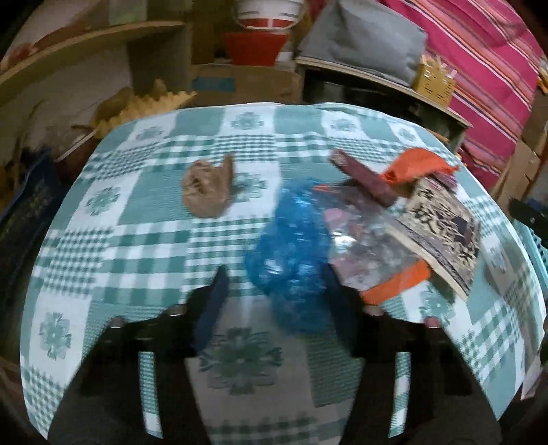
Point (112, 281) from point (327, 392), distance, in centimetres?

16.6 cm

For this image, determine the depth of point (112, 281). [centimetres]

12.1 cm

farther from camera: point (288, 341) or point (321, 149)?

point (321, 149)

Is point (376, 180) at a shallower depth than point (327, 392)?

no

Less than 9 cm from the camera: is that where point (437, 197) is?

no

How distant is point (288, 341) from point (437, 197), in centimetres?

17.9 cm

